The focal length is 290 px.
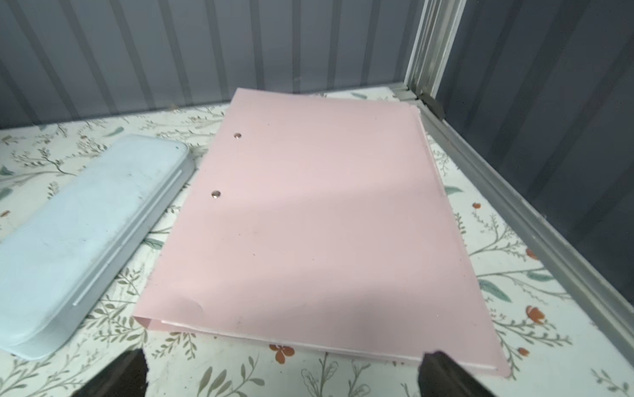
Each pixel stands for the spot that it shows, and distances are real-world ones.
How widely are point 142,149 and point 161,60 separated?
16.3 centimetres

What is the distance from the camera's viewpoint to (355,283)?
215mm

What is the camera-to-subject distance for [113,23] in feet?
1.087

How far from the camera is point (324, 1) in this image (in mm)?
380

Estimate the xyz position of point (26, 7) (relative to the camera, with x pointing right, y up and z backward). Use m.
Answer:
(-0.336, 0.206, -0.299)

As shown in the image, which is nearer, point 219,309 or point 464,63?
point 219,309

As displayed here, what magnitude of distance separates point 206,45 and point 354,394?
0.399 m

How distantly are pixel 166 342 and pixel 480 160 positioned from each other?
0.415 m

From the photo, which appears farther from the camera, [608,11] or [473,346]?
[608,11]

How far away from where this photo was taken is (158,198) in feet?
0.809

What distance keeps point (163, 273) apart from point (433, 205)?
23.5cm

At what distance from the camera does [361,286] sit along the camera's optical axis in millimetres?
215

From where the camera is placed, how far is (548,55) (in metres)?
0.322

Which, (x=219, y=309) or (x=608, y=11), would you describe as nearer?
(x=219, y=309)

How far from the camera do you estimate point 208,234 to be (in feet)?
0.733

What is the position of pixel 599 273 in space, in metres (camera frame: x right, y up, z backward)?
(0.260, -0.065, -0.299)

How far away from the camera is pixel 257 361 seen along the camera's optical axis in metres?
0.181

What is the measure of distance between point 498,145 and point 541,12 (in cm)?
13.4

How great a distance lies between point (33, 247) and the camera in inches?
7.53

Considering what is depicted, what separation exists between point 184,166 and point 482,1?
41.0cm

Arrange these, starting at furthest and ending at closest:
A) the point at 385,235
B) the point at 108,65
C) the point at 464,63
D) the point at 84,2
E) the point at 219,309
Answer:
the point at 464,63 → the point at 108,65 → the point at 84,2 → the point at 385,235 → the point at 219,309

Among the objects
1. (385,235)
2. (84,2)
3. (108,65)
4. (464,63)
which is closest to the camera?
(385,235)

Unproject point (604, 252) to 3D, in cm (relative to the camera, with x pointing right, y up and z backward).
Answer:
(26.1, -4.7, -29.6)
